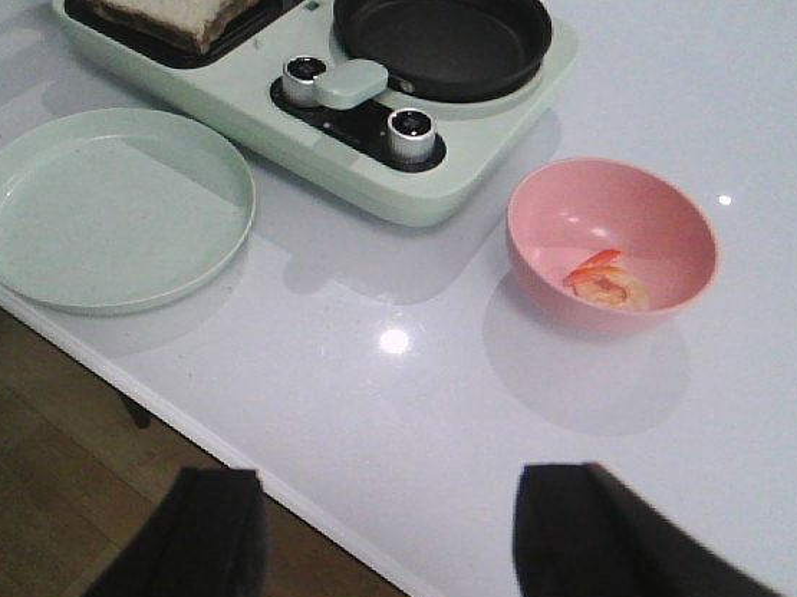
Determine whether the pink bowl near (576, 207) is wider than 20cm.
No.
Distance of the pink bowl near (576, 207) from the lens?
It's 494mm away.
